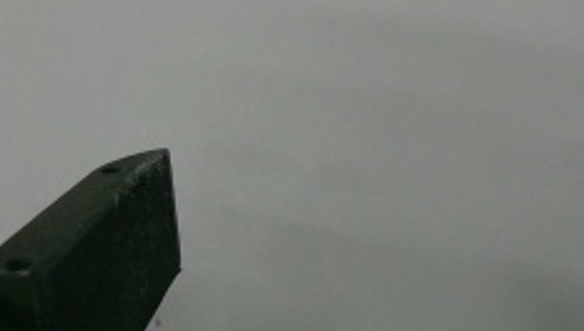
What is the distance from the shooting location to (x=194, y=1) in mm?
164

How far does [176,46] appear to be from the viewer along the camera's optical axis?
0.156 m

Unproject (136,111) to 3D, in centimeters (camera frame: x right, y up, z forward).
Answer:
(-3.9, 1.4, 14.6)

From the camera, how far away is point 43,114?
149mm

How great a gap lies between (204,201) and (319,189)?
2.7 cm

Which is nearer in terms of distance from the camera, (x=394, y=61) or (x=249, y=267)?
(x=249, y=267)

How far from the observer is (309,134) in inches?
5.37

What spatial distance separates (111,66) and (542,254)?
12.1cm

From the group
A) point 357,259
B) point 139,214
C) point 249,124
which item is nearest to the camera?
point 139,214

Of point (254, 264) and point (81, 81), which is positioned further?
point (81, 81)

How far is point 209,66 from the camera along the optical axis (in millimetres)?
151

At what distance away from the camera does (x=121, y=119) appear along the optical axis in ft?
0.477

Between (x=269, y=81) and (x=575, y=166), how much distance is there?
0.080m

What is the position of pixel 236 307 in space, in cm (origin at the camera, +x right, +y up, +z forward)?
(-1.1, -2.9, 11.7)

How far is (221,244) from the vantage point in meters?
0.125

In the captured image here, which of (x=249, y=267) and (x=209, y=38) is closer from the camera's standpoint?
(x=249, y=267)

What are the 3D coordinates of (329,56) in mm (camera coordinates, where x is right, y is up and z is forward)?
(11, 30, 148)

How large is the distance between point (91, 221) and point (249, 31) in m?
0.097

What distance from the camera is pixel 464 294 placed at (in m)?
0.112

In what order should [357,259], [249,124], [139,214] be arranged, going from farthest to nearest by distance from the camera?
[249,124]
[357,259]
[139,214]

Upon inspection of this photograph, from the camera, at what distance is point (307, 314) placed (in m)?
0.115

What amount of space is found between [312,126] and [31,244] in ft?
0.267

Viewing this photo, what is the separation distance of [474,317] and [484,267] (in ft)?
0.036
